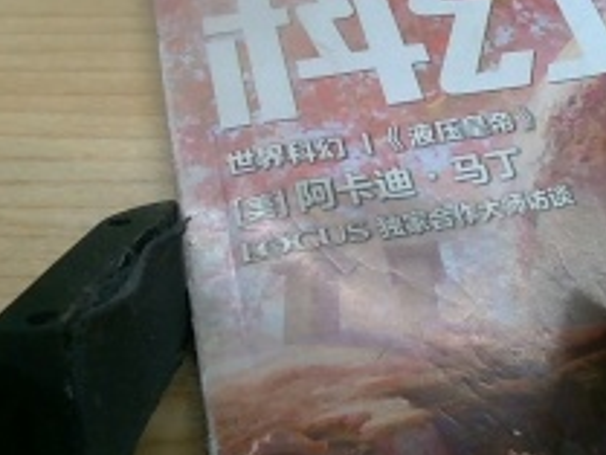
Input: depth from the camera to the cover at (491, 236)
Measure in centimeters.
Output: 10.0cm
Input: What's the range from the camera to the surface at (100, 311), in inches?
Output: 2.8in
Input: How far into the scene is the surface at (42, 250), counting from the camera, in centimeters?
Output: 11.8cm
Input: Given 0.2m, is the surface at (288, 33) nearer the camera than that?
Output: Yes
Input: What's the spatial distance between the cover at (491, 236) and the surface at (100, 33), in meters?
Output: 0.096m
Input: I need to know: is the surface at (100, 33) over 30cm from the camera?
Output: No
